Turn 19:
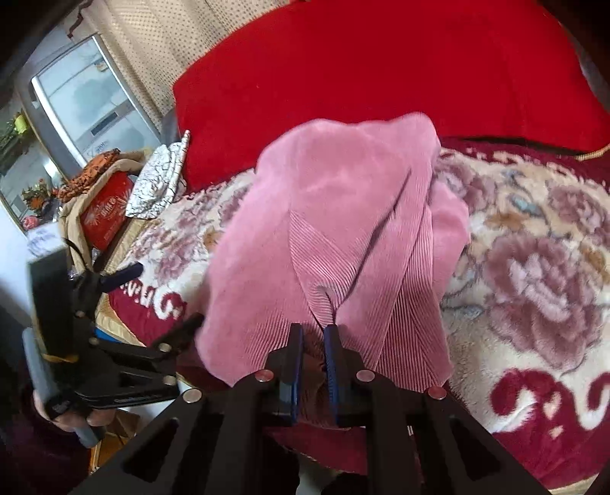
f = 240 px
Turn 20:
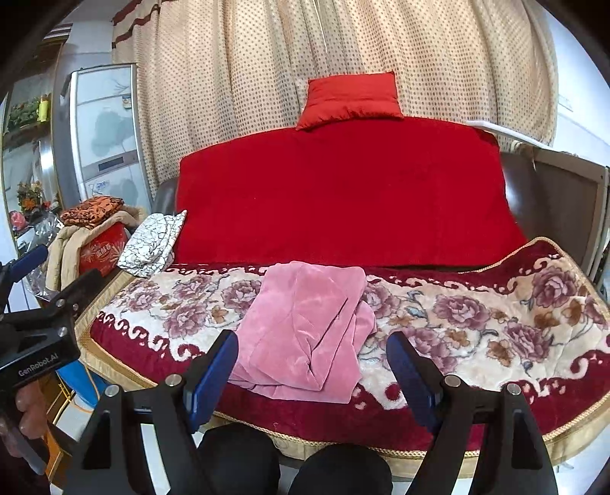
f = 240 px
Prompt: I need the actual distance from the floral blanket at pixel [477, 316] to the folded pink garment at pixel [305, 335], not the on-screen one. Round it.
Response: Straight line: 37 centimetres.

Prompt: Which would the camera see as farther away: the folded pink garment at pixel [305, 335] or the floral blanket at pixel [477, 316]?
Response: The floral blanket.

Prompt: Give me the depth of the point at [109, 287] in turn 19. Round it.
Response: Roughly 17 centimetres from the viewpoint.

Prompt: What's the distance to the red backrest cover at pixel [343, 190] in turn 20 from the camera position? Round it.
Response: That's 72 centimetres.

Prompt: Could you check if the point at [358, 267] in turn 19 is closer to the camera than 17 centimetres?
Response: Yes

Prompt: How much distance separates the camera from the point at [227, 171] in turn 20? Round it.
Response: 87 centimetres or so.

